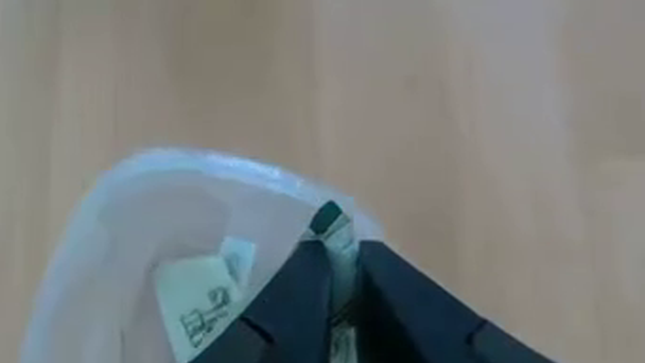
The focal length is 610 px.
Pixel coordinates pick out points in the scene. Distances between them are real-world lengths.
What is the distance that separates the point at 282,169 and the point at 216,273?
5.0cm

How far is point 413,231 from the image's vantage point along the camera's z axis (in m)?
0.219

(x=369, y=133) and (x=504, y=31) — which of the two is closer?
(x=369, y=133)

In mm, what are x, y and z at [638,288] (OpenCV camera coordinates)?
(112, 38, 229)

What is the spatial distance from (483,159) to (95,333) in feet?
0.486

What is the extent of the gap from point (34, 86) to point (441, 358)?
0.190m

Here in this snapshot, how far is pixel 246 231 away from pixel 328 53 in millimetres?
84

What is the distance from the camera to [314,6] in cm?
23.7

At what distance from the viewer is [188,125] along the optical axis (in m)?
0.215

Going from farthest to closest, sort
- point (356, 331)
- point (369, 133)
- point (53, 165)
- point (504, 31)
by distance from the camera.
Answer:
point (504, 31)
point (369, 133)
point (53, 165)
point (356, 331)

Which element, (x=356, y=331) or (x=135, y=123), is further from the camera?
(x=135, y=123)

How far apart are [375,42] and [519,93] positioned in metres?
0.059

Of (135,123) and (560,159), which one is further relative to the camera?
(560,159)

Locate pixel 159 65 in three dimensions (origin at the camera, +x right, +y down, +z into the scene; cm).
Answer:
(-6.0, -4.3, 21.9)

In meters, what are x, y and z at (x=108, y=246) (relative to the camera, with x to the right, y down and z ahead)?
(-0.069, 0.021, 0.193)

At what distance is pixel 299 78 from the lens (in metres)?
0.228

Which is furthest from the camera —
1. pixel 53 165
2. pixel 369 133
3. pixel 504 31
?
pixel 504 31

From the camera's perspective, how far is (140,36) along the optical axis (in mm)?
221

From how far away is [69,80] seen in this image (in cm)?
21.2

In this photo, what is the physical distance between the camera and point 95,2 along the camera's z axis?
22.1 cm

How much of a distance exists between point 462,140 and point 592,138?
5.2cm

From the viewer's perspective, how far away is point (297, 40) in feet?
0.761

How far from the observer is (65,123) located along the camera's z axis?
0.207 m
